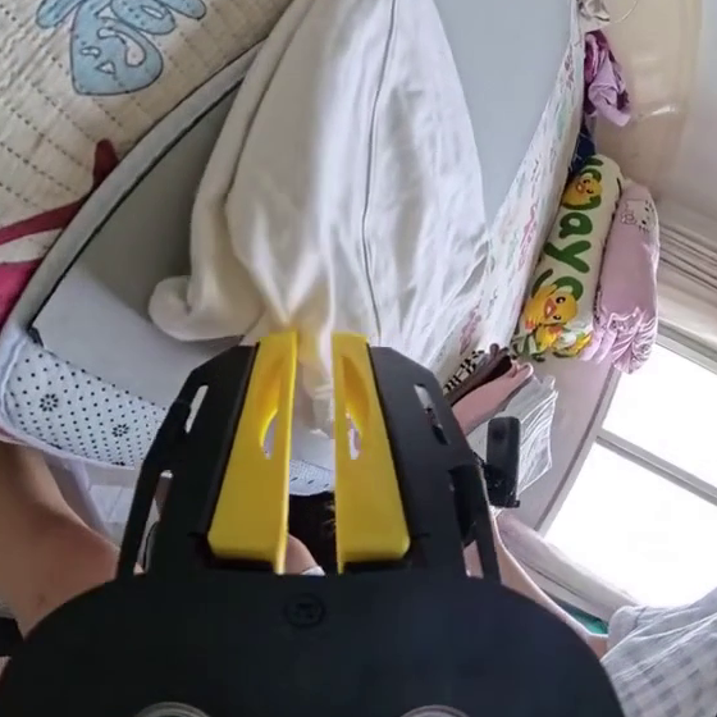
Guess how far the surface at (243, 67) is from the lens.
The depth is 14.5cm.

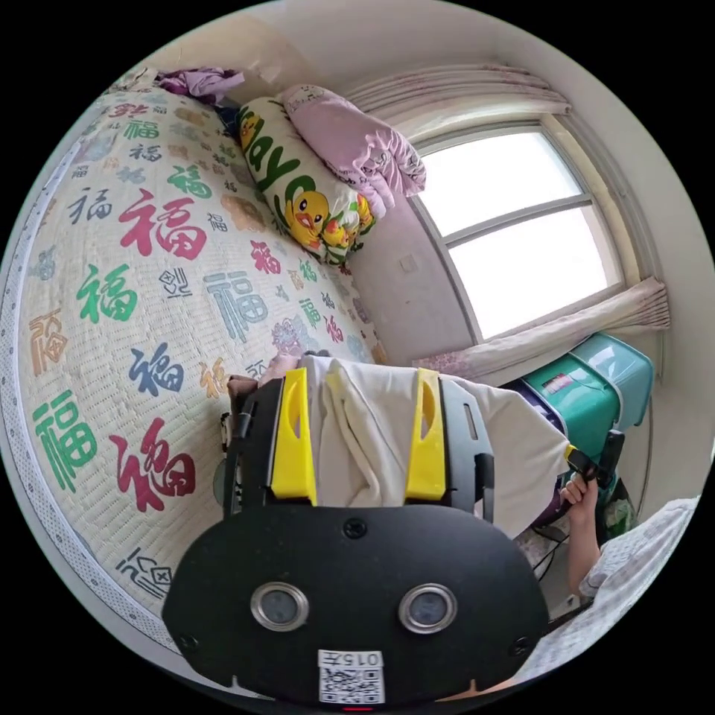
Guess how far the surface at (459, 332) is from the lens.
The depth is 105.1cm.

